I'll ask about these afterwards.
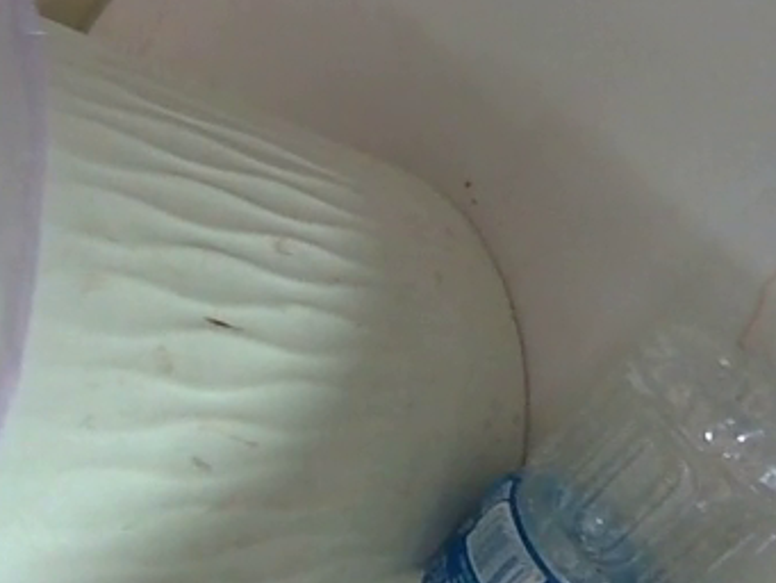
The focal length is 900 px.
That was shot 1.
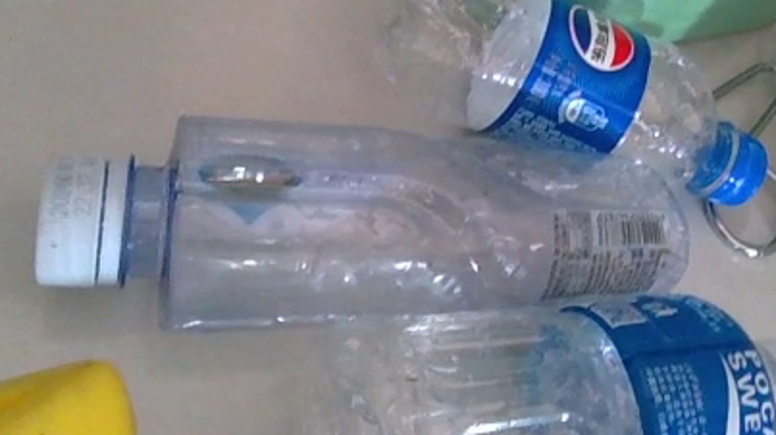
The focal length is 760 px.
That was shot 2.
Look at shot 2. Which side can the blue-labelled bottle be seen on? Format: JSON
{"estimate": "right"}
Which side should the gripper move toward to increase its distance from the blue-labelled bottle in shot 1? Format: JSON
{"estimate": "left"}
